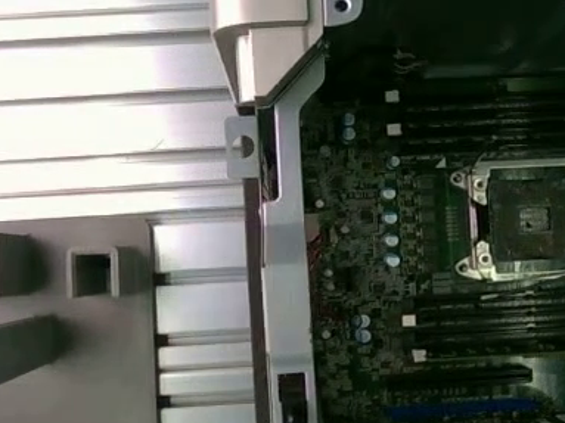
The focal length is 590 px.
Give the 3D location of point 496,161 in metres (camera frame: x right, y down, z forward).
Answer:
(0.134, -0.031, 0.364)

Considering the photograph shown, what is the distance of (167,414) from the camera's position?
0.374m

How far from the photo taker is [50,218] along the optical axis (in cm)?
38.1

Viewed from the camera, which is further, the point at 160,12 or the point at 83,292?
the point at 160,12

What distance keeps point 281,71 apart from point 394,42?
9.9cm

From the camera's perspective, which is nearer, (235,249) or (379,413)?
(379,413)

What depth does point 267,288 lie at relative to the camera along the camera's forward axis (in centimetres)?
21.1

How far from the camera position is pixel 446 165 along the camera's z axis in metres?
0.365

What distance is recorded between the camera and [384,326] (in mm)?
357

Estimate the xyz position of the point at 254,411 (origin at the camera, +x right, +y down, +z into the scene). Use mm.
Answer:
(-18, 130, 374)

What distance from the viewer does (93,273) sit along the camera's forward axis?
358 mm

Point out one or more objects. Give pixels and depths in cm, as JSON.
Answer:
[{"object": "socket", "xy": [533, 223], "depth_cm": 36.0}]

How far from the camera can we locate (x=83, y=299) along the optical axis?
375 millimetres

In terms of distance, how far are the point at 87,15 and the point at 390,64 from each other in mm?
204

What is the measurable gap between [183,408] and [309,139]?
19.1cm

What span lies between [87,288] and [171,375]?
3.10 inches

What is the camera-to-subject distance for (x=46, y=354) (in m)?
0.362
